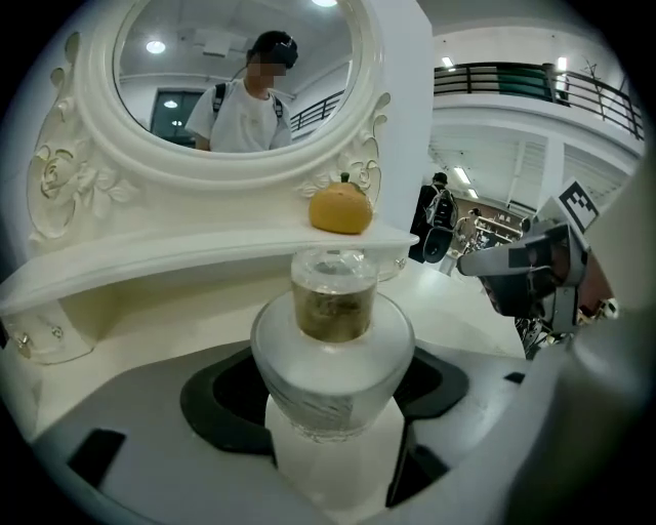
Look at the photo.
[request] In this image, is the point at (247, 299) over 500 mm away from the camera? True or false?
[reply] false
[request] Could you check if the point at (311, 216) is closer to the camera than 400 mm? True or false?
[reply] true
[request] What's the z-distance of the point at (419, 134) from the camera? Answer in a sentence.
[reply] The camera is 418 mm from the point at (419, 134).
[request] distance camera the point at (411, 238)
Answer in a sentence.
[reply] It's roughly 301 mm from the lens.
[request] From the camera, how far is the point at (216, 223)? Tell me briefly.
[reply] Approximately 178 mm.
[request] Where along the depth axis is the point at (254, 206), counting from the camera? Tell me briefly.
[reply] Around 206 mm.
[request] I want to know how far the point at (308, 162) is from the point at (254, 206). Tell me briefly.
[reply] Estimated: 107 mm.
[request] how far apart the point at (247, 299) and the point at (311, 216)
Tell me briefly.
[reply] Roughly 146 mm in a straight line.
